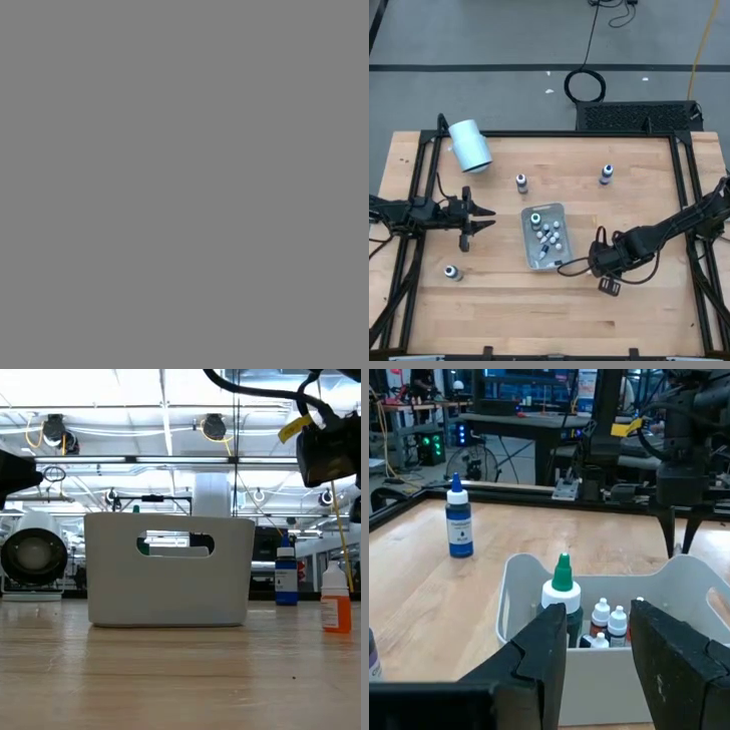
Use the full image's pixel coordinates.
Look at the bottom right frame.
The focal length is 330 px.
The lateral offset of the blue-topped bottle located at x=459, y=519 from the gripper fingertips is 15cm left.
